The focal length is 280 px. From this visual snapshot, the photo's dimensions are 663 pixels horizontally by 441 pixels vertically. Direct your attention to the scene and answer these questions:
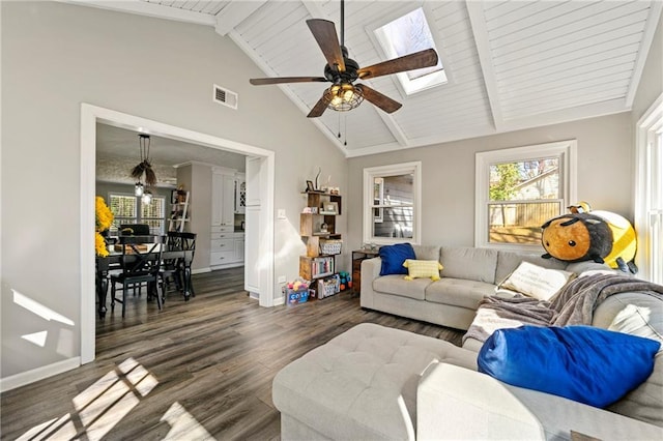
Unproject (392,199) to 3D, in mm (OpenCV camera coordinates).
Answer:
(1067, -374, 4855)

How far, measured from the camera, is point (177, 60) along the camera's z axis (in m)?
2.93

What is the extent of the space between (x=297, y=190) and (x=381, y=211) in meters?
1.61

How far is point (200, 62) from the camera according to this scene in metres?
3.12

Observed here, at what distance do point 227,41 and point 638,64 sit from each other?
14.2 feet

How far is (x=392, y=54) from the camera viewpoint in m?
3.19

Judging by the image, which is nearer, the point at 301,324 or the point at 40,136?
the point at 40,136

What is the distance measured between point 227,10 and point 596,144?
4.44m

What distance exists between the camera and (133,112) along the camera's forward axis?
8.53ft

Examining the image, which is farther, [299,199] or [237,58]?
[299,199]

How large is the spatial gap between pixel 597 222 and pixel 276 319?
11.4 ft

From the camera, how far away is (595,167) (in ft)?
10.4

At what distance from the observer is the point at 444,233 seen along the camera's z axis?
13.7ft

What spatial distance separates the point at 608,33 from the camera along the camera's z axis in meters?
2.47

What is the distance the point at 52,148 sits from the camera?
85.3 inches

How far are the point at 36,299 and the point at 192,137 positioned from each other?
1.92 m

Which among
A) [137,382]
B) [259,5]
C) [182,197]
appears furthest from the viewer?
[182,197]

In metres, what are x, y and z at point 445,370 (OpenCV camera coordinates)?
(0.45, 0.58, 1.08)

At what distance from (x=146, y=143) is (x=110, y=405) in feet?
15.0

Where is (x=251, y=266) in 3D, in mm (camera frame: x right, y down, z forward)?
(-1259, 723, 4324)

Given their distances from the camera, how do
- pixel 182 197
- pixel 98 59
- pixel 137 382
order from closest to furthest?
pixel 137 382 < pixel 98 59 < pixel 182 197

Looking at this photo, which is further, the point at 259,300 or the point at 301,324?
the point at 259,300

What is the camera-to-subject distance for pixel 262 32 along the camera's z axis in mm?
3328
